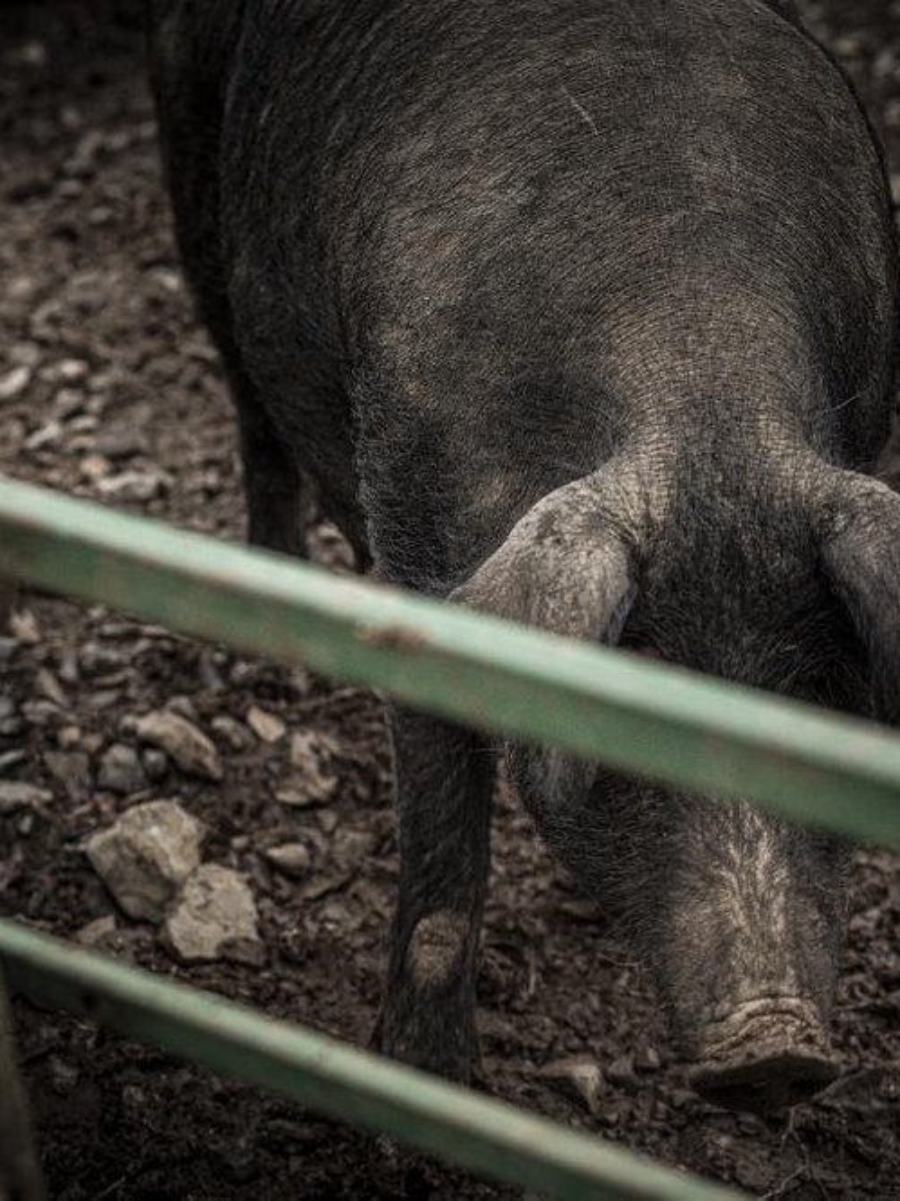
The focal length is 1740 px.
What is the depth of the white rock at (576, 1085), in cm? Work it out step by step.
Opposite edges: (540, 1067), (601, 1106)
Actual size: about 13.0 cm
Size in the image = sqrt((601 - 540)^2 + (1106 - 1067)^2) = 72 px
Distance = focal length * actual size / size in the image = 1740 * 13.0 / 72 = 314.2 cm
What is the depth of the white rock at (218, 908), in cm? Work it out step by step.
Opposite edges: (160, 927), (260, 927)
Actual size: about 19.5 cm
Size in the image = 260 - 160 = 100 px
Distance = focal length * actual size / size in the image = 1740 * 19.5 / 100 = 339.3 cm
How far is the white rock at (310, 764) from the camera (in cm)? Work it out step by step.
Opposite edges: (306, 730), (306, 808)
Actual size: about 17.0 cm
Size in the image = 808 - 730 = 78 px
Distance = focal length * actual size / size in the image = 1740 * 17.0 / 78 = 379.2 cm
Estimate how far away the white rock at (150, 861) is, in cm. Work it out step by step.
Opposite edges: (107, 892), (201, 822)
Actual size: about 23.6 cm
Size in the image = sqrt((201 - 107)^2 + (892 - 822)^2) = 117 px
Distance = focal length * actual size / size in the image = 1740 * 23.6 / 117 = 351.0 cm
